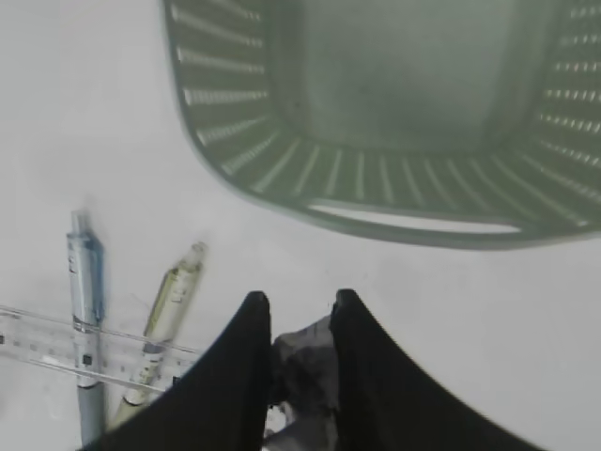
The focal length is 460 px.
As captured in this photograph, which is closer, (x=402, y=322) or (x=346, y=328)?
(x=346, y=328)

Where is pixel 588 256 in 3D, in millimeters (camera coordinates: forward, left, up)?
(221, -136, -24)

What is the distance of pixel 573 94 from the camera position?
0.20 m

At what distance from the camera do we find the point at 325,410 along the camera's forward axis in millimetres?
95

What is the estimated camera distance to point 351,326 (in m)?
0.10

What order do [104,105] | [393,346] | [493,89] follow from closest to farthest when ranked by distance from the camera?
[393,346] < [493,89] < [104,105]

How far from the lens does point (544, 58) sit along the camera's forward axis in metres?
0.20

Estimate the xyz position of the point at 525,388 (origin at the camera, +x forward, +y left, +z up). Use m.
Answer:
(0.238, -0.114, -0.093)

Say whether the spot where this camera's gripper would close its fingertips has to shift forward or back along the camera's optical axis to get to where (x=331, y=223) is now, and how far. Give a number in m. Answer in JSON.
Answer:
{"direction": "forward", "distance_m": 0.110}

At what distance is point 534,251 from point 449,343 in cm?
6.2

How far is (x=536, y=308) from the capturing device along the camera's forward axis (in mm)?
229

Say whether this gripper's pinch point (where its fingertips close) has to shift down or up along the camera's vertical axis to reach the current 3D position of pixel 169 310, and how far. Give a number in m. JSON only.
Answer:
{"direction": "down", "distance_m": 0.028}

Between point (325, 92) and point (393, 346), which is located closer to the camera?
point (393, 346)

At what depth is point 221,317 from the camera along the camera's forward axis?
0.25 metres

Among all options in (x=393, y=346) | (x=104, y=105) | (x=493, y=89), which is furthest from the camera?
(x=104, y=105)

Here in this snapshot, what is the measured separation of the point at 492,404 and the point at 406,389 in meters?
0.20

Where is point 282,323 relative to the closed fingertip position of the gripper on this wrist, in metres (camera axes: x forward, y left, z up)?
(0.124, 0.009, -0.036)

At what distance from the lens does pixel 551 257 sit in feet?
0.73

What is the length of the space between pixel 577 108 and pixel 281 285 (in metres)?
0.16

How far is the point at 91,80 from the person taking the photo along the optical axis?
0.749ft

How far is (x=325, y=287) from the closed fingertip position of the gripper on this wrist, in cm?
11.9

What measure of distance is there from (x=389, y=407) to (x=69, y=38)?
228 millimetres

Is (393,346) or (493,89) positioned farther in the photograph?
(493,89)

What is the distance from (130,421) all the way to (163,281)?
0.599 feet

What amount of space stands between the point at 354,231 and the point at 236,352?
5.91 inches

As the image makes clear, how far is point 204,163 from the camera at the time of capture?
0.23 metres

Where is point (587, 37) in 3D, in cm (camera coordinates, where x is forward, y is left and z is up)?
(18.8, -11.6, 6.9)
